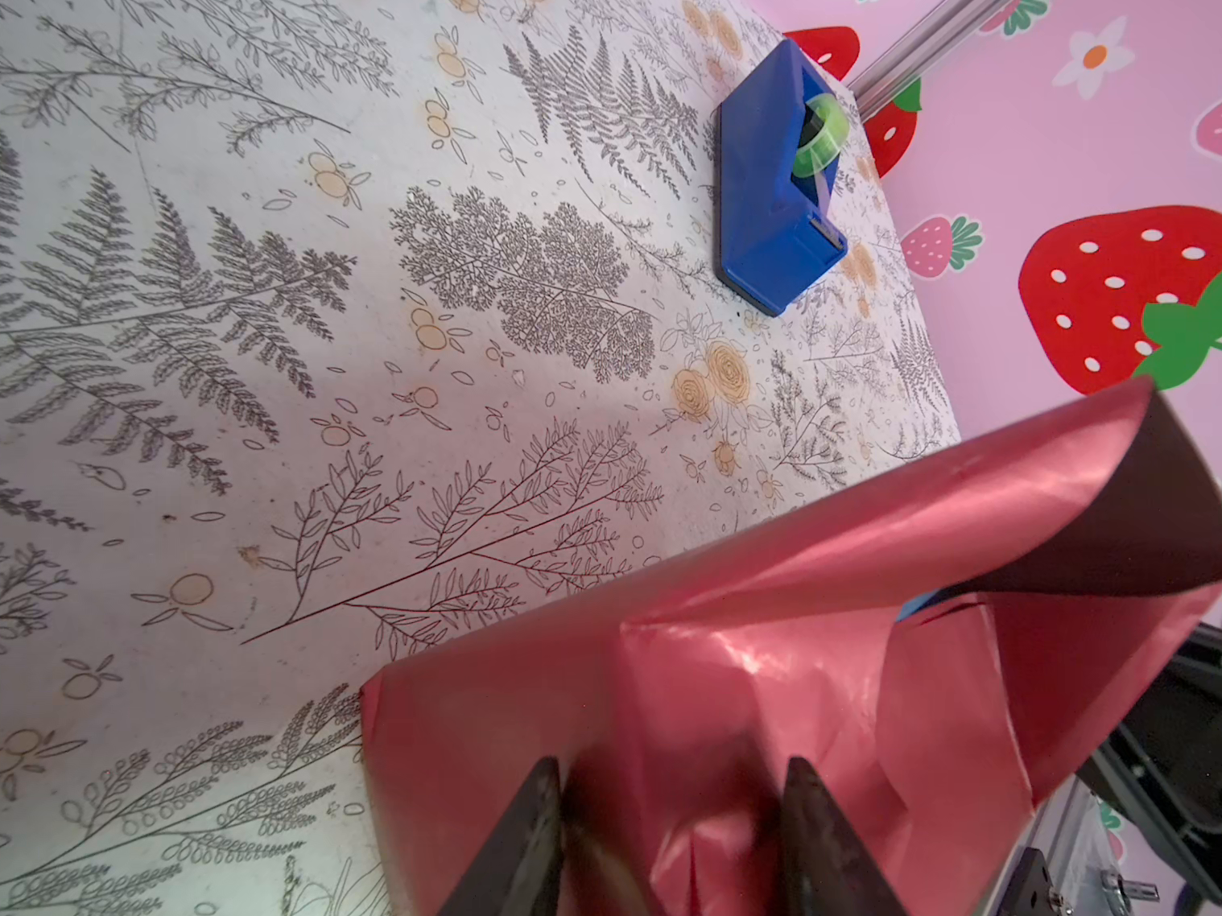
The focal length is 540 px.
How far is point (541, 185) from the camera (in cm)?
27.0
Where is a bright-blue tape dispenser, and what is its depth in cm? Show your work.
Location: (774, 197)
Opposite edges: (718, 178), (837, 177)
Size in the image = √((837 − 718)² + (178 − 177)²) = 119 px
Actual size ≈ 8.0 cm
Distance from the camera = focal length × actual size ÷ size in the image = 540 × 8.0 ÷ 119 = 36.3 cm
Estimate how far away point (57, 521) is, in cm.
13.4
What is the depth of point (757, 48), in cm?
48.8
